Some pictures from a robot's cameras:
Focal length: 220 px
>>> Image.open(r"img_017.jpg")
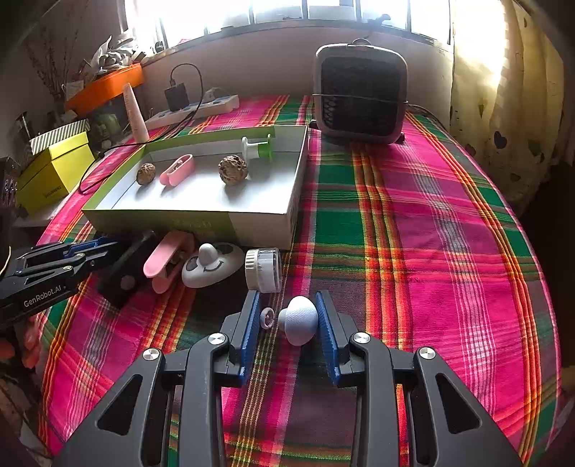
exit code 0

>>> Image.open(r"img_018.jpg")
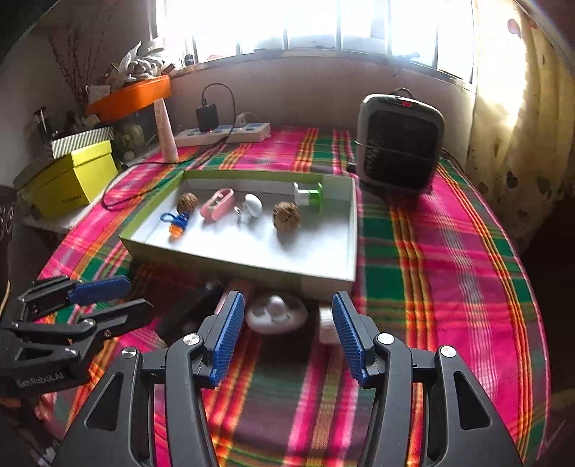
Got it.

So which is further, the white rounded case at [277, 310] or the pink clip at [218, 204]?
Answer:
The pink clip
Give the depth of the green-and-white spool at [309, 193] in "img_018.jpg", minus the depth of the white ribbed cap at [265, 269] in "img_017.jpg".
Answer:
12.0 cm
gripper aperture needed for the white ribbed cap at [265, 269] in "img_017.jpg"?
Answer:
Approx. 2.1 cm
